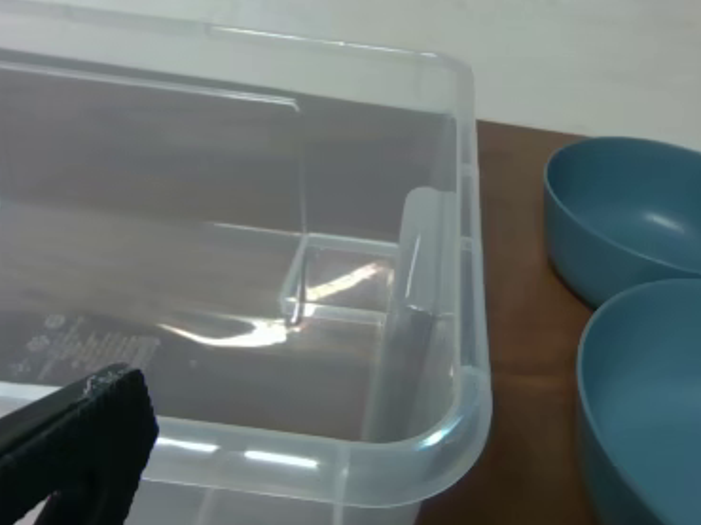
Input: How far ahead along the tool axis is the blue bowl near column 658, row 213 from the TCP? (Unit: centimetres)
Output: Looks like 35.3 centimetres.
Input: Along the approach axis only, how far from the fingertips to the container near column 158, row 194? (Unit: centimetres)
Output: I'd say 27.9 centimetres.
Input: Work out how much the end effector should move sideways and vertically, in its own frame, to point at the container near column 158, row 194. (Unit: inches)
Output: The sideways and vertical offset from the gripper's axis to the container near column 158, row 194 is 7.0 inches to the left and 3.4 inches down.
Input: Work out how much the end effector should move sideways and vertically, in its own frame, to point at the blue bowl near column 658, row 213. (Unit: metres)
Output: Shift 0.168 metres to the right and 0.134 metres down.
